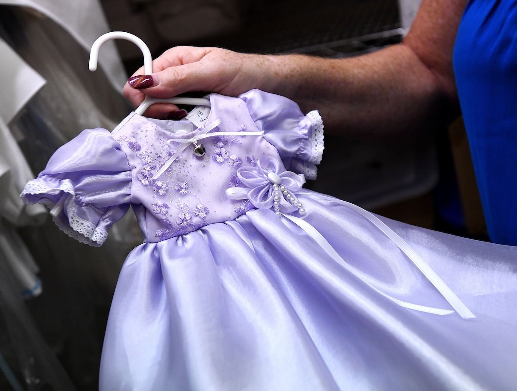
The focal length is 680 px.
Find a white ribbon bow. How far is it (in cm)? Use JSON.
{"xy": [194, 143], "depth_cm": 57.4}
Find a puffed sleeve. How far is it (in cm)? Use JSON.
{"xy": [85, 186], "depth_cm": 53.2}
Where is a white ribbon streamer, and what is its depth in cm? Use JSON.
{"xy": [406, 251], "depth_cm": 56.0}
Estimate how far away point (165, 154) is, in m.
0.565
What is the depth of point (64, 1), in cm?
74.9
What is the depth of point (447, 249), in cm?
56.8
